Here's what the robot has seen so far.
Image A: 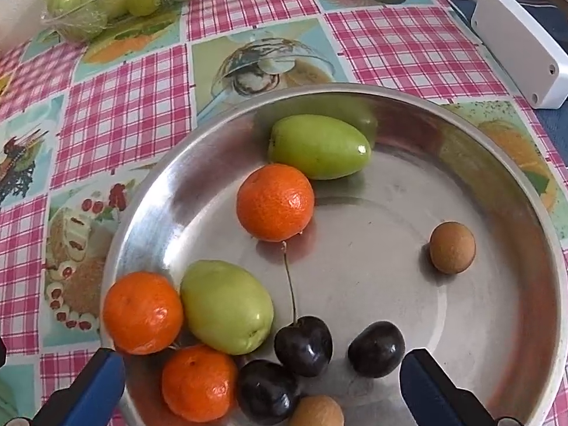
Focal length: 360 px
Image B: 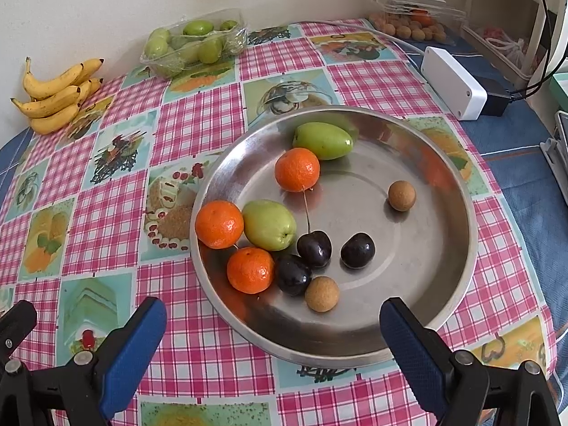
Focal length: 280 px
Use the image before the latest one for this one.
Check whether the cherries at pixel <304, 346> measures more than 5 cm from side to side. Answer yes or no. no
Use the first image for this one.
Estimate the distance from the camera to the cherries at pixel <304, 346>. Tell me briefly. 15.5 cm from the camera.
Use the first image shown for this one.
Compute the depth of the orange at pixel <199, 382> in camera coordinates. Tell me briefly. Roughly 14.9 cm.
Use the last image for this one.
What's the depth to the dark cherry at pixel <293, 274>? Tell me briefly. Depth: 19.7 cm.
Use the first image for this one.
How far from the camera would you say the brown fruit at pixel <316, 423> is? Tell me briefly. That's 14.3 cm.
